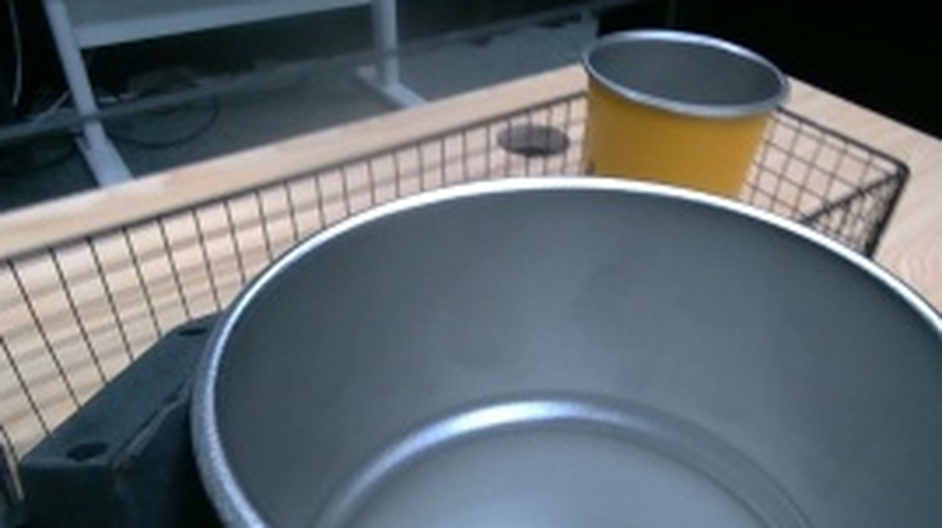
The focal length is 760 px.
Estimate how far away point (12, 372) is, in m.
0.322
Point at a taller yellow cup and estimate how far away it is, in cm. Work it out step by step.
Location: (691, 113)
Edge pixels: (589, 94), (765, 125)
Span in the image = sqrt((765 - 589)^2 + (125 - 94)^2) = 179 px
True span ≈ 7.0 cm
Distance from the camera = focal length * true span / span in the image = 760 * 7.0 / 179 = 29.7 cm
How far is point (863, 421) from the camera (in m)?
0.089
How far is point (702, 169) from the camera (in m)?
0.302
